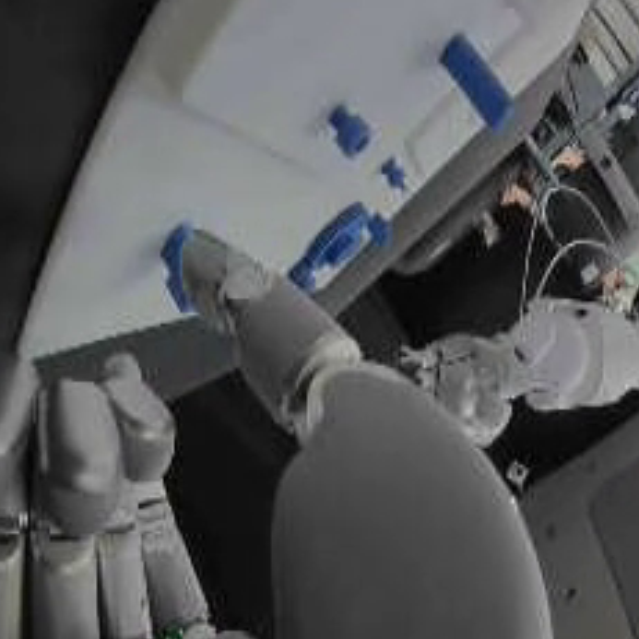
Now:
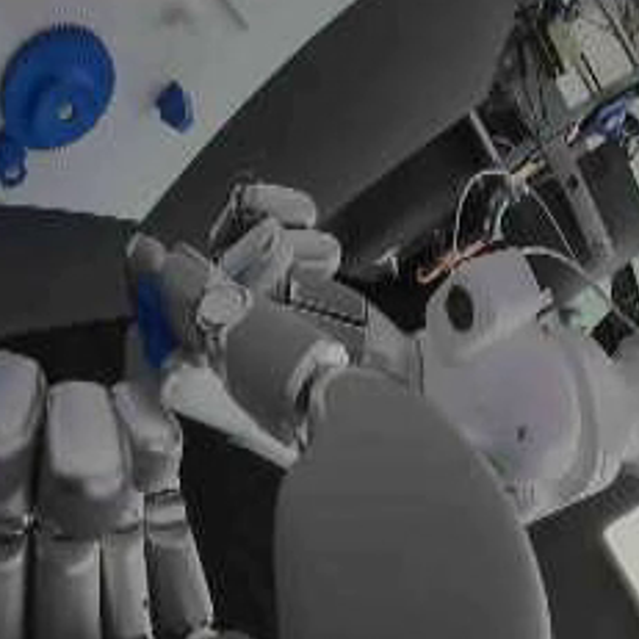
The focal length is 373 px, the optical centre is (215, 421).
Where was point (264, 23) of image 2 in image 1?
[428, 169]
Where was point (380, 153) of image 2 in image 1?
[458, 193]
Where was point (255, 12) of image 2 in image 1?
[428, 167]
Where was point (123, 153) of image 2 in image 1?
hidden
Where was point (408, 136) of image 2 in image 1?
[477, 176]
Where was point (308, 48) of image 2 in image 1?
[440, 167]
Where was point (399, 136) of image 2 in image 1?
[472, 178]
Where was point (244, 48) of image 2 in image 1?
[413, 182]
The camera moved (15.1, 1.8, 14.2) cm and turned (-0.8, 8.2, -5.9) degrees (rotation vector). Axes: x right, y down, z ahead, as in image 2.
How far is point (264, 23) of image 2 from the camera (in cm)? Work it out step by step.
In image 1: (428, 169)
Lens distortion: too large to triangulate
Depth by eye ≈ 18.2 cm
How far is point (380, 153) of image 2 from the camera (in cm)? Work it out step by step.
In image 1: (458, 193)
Lens distortion: too large to triangulate
Depth by eye ≈ 47.2 cm
